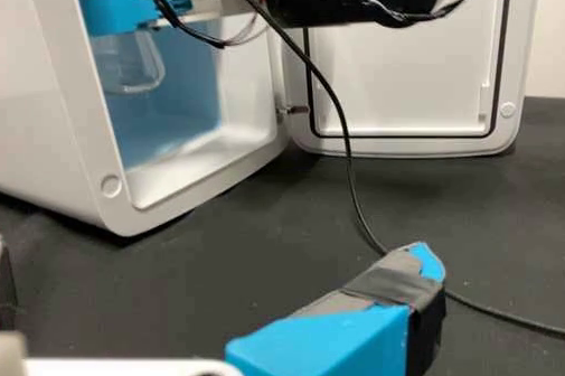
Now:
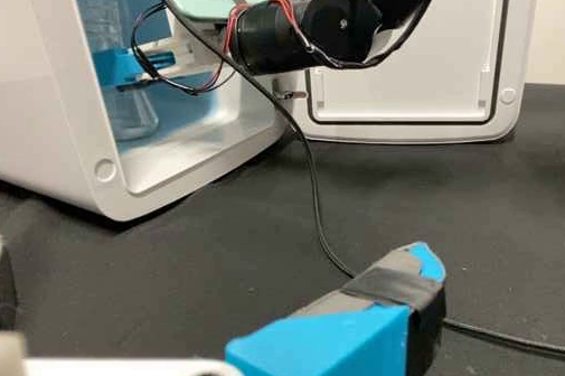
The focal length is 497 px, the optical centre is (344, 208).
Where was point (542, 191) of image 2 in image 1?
[541, 205]
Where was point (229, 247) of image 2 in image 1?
[232, 262]
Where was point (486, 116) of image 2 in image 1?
[485, 130]
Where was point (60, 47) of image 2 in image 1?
[67, 66]
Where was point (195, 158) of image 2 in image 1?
[198, 173]
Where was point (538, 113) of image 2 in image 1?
[538, 127]
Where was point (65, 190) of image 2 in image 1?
[70, 206]
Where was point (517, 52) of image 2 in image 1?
[515, 67]
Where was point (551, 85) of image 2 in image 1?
[550, 99]
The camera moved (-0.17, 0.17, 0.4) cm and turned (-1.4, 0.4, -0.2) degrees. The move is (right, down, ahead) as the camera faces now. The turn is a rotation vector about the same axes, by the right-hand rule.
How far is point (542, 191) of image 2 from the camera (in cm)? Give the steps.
Match in image 1: (541, 205)
Lens distortion: small
Corrected for the turn = (541, 205) rotated by (1.4, -0.4, 0.2) degrees = (537, 194)
Disparity in x = 537 - 542 = -5 px, too small to triangulate
Estimated depth ≈ 45.4 cm
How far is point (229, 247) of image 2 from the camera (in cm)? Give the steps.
Match in image 1: (232, 262)
Lens distortion: small
Corrected for the turn = (232, 262) rotated by (1.4, -0.4, 0.2) degrees = (228, 249)
Disparity in y = 249 - 247 = 2 px, too small to triangulate
Estimated depth ≈ 39.8 cm
